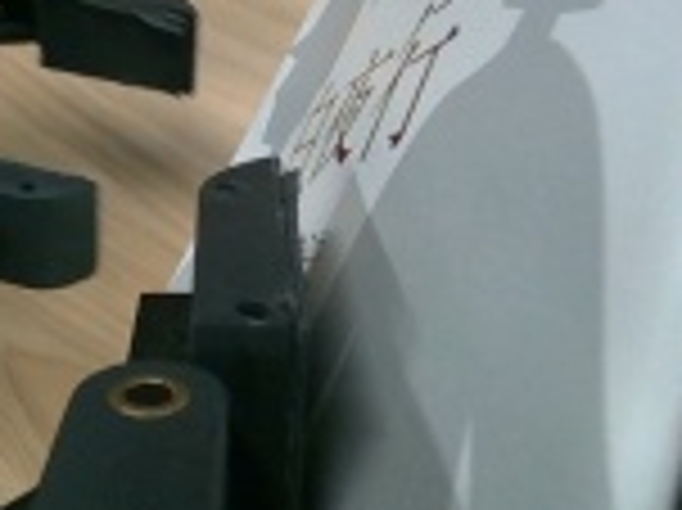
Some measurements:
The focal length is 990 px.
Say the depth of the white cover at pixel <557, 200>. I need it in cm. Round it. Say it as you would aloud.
Seven centimetres.
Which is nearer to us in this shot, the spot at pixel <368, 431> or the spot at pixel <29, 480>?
The spot at pixel <368, 431>.
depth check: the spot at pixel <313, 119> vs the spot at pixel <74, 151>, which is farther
The spot at pixel <74, 151>.
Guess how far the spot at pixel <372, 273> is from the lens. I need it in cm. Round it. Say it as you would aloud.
Nine centimetres.
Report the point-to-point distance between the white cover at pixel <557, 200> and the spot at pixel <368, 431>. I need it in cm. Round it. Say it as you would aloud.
Three centimetres.
